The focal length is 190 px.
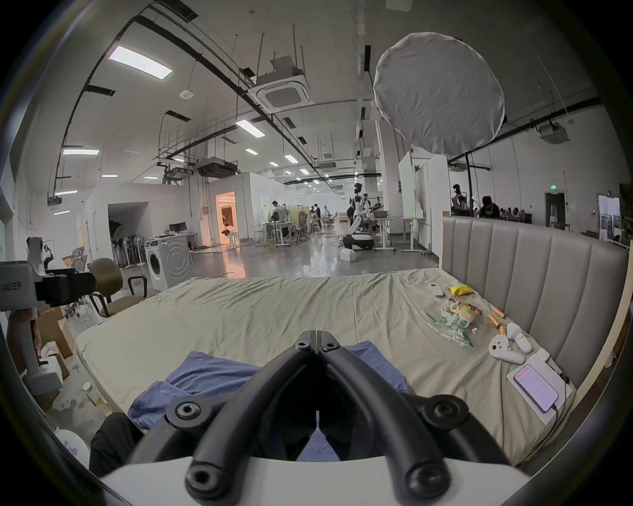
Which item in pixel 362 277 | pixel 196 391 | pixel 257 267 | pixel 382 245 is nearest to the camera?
pixel 196 391

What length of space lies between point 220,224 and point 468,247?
27.244 feet

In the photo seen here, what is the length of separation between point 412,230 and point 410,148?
10.634ft

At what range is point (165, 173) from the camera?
548.3cm

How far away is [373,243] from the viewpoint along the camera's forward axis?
408.9 centimetres

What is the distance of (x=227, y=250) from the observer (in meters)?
6.046

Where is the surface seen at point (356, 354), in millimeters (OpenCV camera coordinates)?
(115, 290, 477)

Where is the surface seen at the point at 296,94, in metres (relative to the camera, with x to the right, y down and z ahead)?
(-0.365, -2.948, 2.642)

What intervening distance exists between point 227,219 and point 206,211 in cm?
103.3

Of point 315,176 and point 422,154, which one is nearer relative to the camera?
point 422,154

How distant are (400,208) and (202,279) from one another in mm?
5586

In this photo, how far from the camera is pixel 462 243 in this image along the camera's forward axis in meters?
0.788

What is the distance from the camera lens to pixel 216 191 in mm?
7099

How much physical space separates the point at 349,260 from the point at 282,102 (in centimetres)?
338.4

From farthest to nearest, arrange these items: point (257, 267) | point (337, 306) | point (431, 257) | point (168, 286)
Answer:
point (257, 267)
point (431, 257)
point (168, 286)
point (337, 306)

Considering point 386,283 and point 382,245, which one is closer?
point 386,283

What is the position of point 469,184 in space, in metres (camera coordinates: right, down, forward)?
(1.196, -0.533, 1.077)

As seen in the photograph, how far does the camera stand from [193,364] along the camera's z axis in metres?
0.432

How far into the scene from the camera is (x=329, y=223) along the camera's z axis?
709.9 centimetres

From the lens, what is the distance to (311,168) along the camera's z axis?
7.535 metres

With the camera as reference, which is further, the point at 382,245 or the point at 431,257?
the point at 382,245

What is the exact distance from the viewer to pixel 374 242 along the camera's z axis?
440.4 cm

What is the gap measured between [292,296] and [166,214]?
25.316 feet
